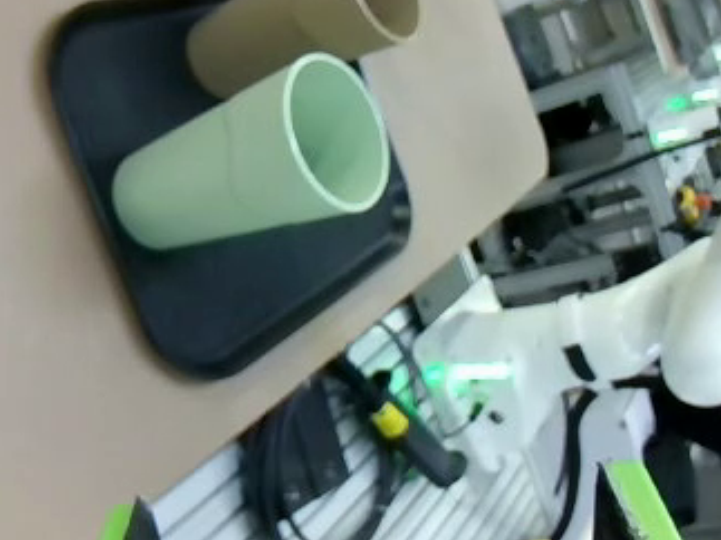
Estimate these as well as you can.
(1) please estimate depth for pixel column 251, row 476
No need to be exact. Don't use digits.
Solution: twenty-nine inches
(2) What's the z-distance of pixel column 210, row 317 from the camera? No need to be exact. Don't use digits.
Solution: twenty-one inches
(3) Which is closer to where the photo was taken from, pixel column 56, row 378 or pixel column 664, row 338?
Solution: pixel column 56, row 378
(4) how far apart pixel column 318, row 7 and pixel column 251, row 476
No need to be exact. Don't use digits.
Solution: seventeen inches
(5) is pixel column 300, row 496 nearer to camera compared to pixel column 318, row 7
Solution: no
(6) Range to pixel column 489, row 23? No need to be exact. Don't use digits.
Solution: forty inches
